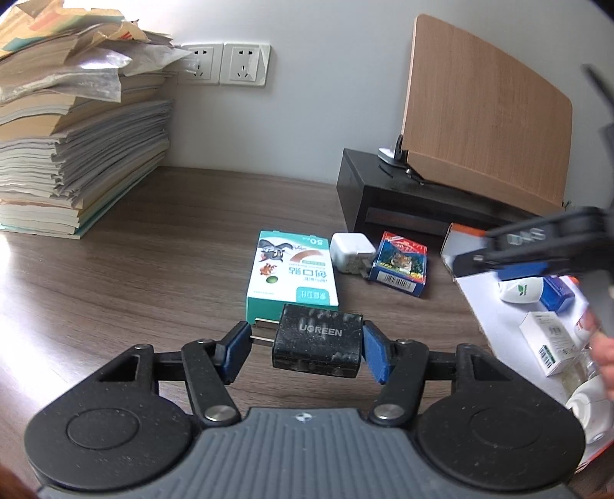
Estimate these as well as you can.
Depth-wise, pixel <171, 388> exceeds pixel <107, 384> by 10.2 centimetres.
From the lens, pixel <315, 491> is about 3.8 centimetres away.
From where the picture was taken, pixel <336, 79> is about 43.1 centimetres away.
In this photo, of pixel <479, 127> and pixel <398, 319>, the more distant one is pixel <479, 127>.
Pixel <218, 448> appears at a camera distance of 4.8 centimetres.
